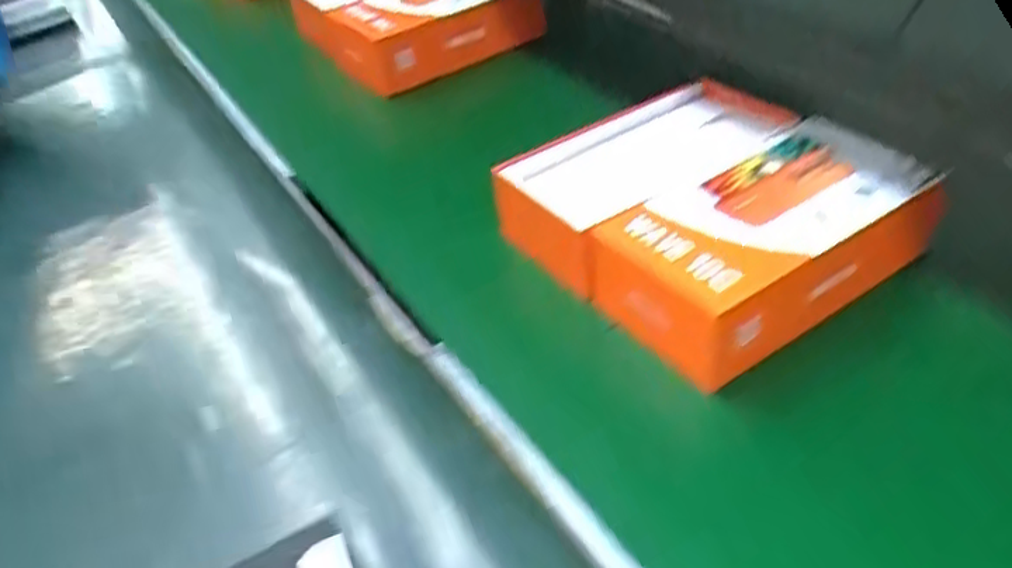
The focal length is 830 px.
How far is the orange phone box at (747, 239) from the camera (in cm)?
48.4
